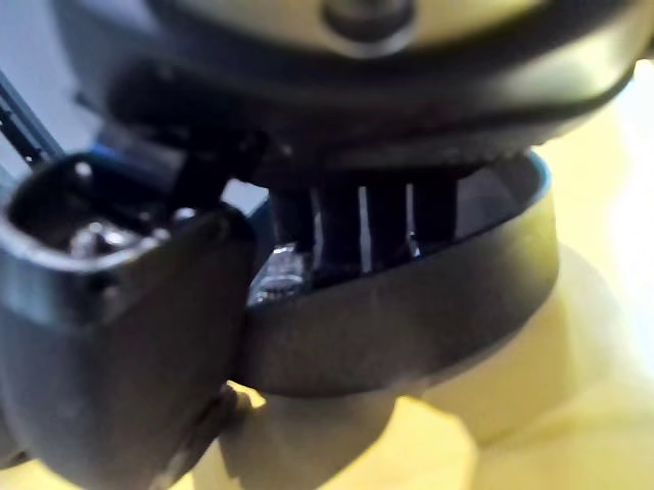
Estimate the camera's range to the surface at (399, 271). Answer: Estimated at 84 mm.
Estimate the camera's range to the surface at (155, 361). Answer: Estimated at 62 mm.
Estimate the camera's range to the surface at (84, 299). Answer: Estimated at 48 mm.
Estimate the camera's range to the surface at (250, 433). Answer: Estimated at 110 mm.
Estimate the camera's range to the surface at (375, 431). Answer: Estimated at 105 mm.
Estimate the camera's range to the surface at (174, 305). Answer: Estimated at 61 mm.
